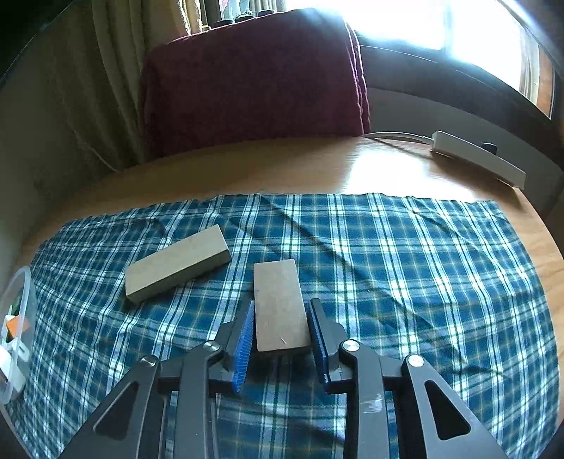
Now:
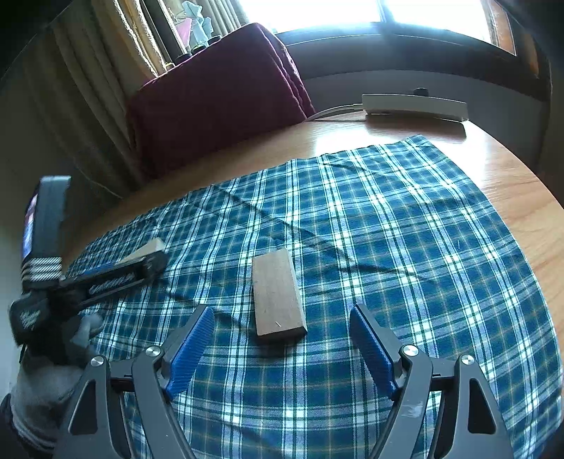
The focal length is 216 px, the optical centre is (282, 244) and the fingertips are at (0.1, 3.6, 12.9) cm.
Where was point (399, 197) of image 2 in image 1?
[492, 282]
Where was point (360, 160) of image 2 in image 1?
[449, 219]
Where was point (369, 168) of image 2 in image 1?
[461, 234]
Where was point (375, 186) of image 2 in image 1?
[471, 262]
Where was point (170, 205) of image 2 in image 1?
[188, 207]
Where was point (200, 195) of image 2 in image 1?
[238, 205]
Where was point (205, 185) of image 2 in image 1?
[244, 190]
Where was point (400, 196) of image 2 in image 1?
[493, 281]
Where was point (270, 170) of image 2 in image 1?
[345, 198]
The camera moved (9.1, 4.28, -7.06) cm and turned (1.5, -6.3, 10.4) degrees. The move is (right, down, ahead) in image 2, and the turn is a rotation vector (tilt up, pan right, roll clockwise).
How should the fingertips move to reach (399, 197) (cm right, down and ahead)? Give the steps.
Same point in image 1: (492, 282)
Lens distortion: too large to triangulate
Depth: about 16.7 cm
Right of the camera: about 10.3 cm
Down from the camera: about -4.2 cm
Offset = (right, down, depth) - fingertips = (10.3, -4.2, 16.7) - (0.1, 3.6, 12.9) = (10.2, -7.8, 3.8) cm
Would closing now pinch that exact spot? no
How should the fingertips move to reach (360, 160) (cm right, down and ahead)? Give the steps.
Same point in image 1: (449, 219)
Lens distortion: too large to triangulate
Depth: about 21.9 cm
Right of the camera: about 8.7 cm
Down from the camera: about -9.5 cm
Offset = (right, down, depth) - fingertips = (8.7, -9.5, 21.9) - (0.1, 3.6, 12.9) = (8.6, -13.1, 9.0) cm
Would closing now pinch that exact spot? no
